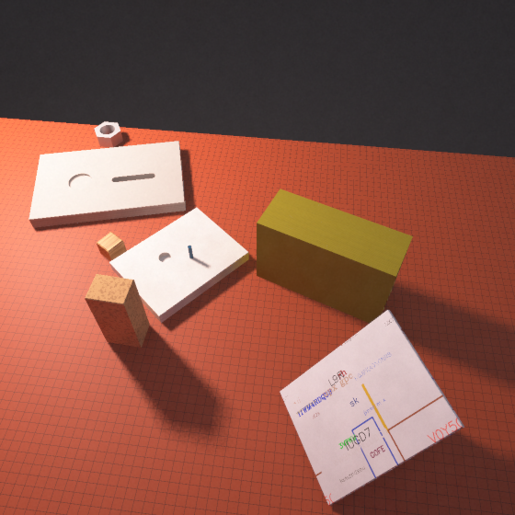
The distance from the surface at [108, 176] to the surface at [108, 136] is 4 inches.
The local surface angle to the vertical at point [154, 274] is 90°.
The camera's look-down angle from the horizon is 52°.
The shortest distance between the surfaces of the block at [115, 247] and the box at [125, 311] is 3 inches.
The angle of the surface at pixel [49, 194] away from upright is 90°.
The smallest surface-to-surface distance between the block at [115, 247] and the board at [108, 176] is 2 inches.
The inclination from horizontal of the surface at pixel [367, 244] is 0°.
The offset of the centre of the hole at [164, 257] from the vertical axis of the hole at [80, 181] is 8 inches.
